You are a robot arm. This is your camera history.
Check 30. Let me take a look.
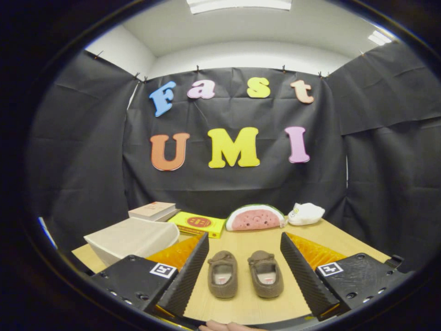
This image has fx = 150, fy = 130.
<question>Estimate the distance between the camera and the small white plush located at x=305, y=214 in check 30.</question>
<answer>roughly 60.3 cm</answer>
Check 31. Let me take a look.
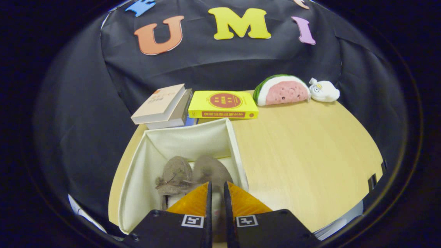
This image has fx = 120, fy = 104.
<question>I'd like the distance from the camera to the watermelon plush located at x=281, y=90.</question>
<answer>roughly 47.6 cm</answer>
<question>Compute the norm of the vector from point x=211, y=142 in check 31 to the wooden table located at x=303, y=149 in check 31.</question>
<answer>roughly 28.6 cm</answer>
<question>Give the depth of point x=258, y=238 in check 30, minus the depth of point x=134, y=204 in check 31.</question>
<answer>45.7 cm</answer>
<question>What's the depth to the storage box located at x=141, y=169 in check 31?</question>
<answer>roughly 18.8 cm</answer>
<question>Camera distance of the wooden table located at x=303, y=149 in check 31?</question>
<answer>roughly 31.5 cm</answer>
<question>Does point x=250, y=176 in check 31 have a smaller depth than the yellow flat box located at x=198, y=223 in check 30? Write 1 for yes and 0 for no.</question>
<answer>1</answer>
